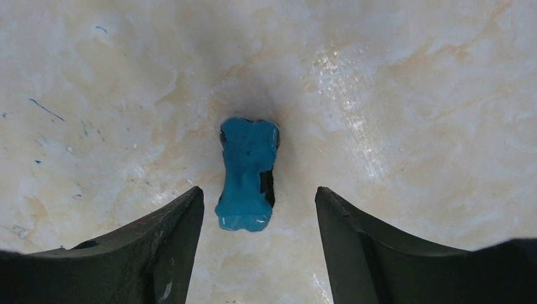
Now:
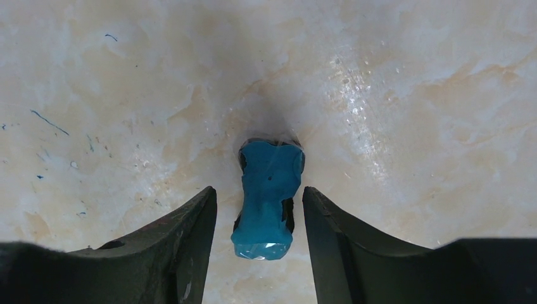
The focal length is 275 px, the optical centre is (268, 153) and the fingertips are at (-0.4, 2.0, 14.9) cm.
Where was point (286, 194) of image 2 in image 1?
[264, 167]
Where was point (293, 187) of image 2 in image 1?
[270, 160]
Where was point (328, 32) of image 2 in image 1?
[296, 19]
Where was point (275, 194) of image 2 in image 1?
[253, 167]
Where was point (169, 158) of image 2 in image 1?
[157, 140]
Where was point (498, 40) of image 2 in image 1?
[450, 21]
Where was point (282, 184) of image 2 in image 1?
[260, 158]
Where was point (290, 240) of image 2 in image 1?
[270, 212]
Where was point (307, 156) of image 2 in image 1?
[282, 132]
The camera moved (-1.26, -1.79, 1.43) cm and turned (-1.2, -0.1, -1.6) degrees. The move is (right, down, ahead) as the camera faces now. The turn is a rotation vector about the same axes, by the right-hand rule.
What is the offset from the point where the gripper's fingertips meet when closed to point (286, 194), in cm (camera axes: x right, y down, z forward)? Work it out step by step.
Same point in image 1: (264, 167)
Lens distortion: small
Without the rotation = (264, 167) rotated by (1.2, 0.1, 1.6) degrees = (264, 161)
Parallax in y = 161 - 194 = -33 px
Pixels from centre = 161 - 153 = 8 px
Depth = (focal length * move down - pixels from centre * move ahead) / parallax = (275 * (-1.79) - 8 * 1.43) / (-33) = (-492.25 - 11.44) / (-33) = -503.69 / (-33) = 15.3 cm
Right of the camera = (x - centre x) * depth / focal length = (286 - 268) * 15.3 / 275 = 1.0 cm
Down from the camera = (y - centre y) * depth / focal length = (194 - 153) * 15.3 / 275 = 2.3 cm
From the fingertips = (right, down, depth) - fingertips = (1.0, 2.3, 15.3) - (-0.4, 2.0, 14.9) = (1.4, 0.3, 0.4) cm
Would the fingertips close on that exact spot? yes
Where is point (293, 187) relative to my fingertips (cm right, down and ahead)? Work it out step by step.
Same point in image 1: (270, 160)
Lens distortion: small
Without the rotation = (270, 160) rotated by (1.2, 0.1, 1.6) degrees = (270, 154)
Parallax in y = 154 - 187 = -33 px
Pixels from centre = 154 - 153 = 1 px
Depth = (focal length * move down - pixels from centre * move ahead) / parallax = (275 * (-1.79) - 1 * 1.43) / (-33) = (-492.25 - 1.43) / (-33) = -493.68 / (-33) = 15.0 cm
Right of the camera = (x - centre x) * depth / focal length = (293 - 268) * 15.0 / 275 = 1.4 cm
Down from the camera = (y - centre y) * depth / focal length = (187 - 153) * 15.0 / 275 = 1.9 cm
From the fingertips = (right, down, depth) - fingertips = (1.4, 1.9, 15.0) - (-0.4, 2.0, 14.9) = (1.8, -0.1, 0.1) cm
Would the fingertips close on that exact spot? yes
